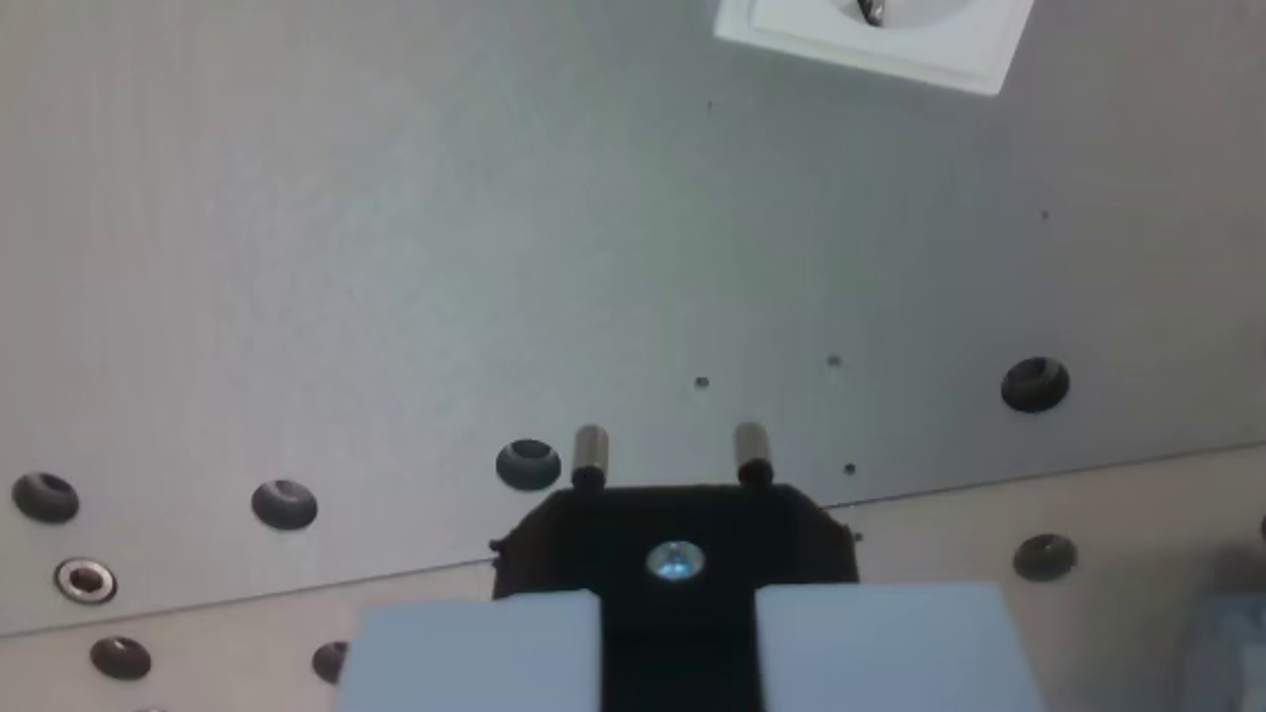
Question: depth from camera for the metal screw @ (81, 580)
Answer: 40.3 cm

